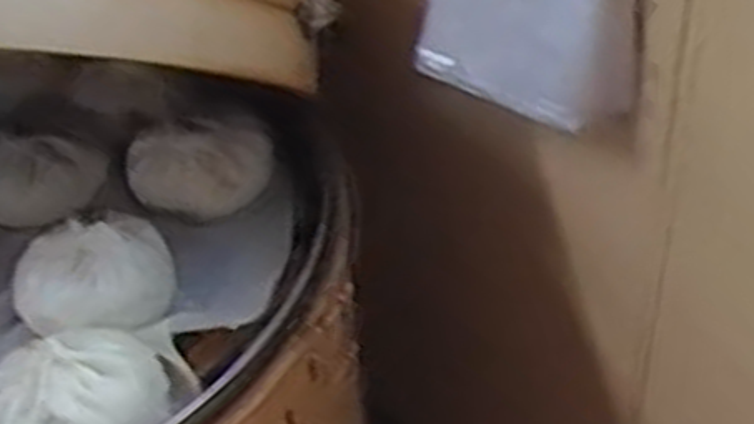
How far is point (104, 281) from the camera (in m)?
0.673
